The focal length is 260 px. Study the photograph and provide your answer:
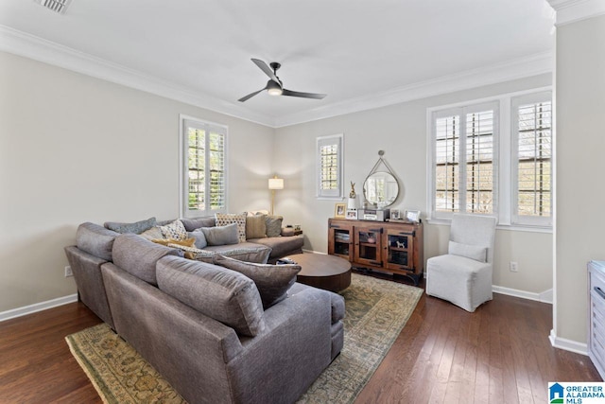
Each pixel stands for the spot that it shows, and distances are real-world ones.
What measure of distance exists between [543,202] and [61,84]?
6002 mm

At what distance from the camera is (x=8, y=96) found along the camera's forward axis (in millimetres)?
2768

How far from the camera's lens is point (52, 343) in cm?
233

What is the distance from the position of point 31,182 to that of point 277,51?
3124 mm

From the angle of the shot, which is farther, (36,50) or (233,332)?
(36,50)

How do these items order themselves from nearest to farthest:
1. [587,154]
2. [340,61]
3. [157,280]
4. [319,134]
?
[157,280], [587,154], [340,61], [319,134]

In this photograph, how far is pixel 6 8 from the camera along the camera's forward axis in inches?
94.3

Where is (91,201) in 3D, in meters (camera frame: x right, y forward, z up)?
(-2.69, 3.34, 0.01)

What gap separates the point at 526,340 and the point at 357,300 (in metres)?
1.59

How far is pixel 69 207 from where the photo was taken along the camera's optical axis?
3174 mm

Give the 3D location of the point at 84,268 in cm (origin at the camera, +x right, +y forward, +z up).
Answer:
(-213, 256, -65)

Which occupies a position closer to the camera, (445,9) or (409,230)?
(445,9)

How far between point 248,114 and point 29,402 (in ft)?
15.6

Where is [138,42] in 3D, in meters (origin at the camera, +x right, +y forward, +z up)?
(-1.83, 2.92, 1.78)

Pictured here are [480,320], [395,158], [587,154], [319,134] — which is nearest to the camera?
[587,154]

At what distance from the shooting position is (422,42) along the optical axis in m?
2.91

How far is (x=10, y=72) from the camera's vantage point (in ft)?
9.14

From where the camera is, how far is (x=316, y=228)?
17.6 feet

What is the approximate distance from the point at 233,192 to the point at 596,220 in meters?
4.80

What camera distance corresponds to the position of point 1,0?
89.7 inches

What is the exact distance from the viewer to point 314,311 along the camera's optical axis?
5.72 feet

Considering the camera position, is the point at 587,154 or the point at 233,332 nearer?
the point at 233,332

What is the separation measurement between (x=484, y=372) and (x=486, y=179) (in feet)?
8.40
